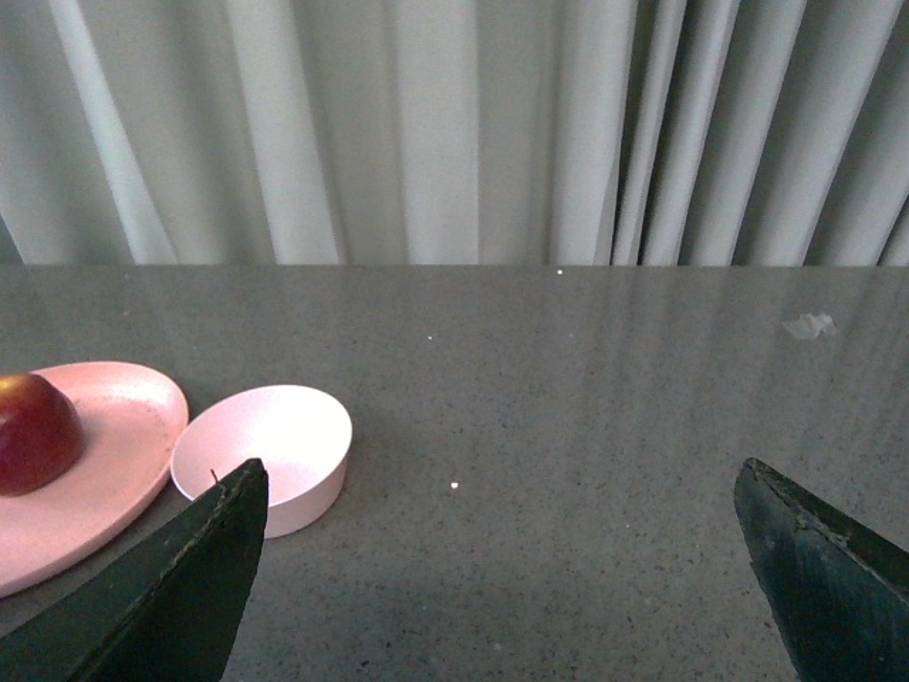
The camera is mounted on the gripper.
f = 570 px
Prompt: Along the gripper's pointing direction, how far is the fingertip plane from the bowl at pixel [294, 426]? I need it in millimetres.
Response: 272 mm.

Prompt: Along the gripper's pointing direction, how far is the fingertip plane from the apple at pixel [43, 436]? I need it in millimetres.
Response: 228 mm.

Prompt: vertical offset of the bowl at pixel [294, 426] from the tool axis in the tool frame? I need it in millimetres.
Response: Down: 202 mm.

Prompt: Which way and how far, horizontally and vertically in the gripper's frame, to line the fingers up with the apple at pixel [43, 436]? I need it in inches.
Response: Left: 11.6 in, then down: 7.0 in.

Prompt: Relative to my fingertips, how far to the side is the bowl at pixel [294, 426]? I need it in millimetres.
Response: Left: 133 mm.

